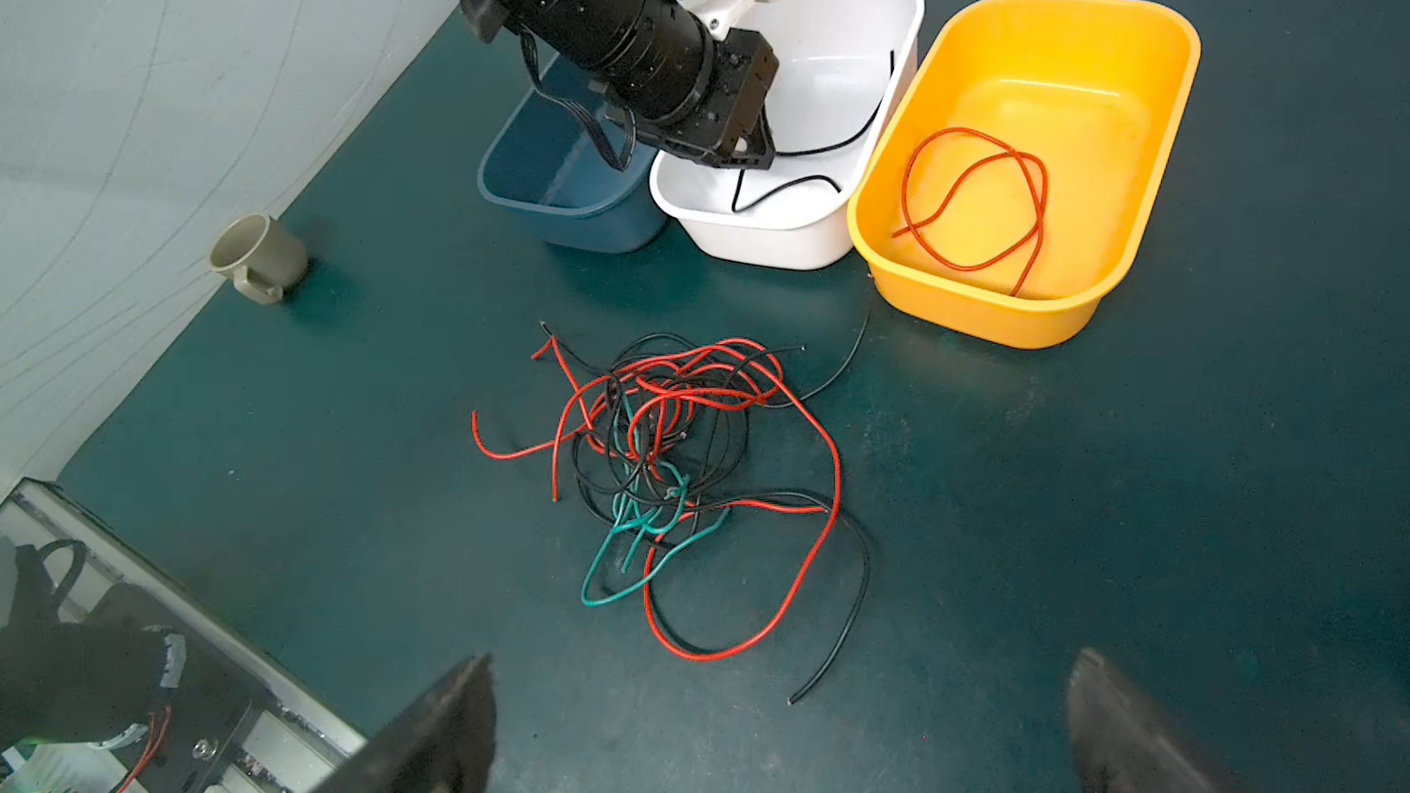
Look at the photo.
[request] Suppose two copies of the yellow tub @ (1065,77) slid sideways at the same speed in opposite directions. Which way, left or right, is the one that exits the photo last going?
[reply] left
[request] If you stood in front of the camera facing into its lens, which hand would be on the side of the yellow tub @ (1065,77): left or right?
[reply] left
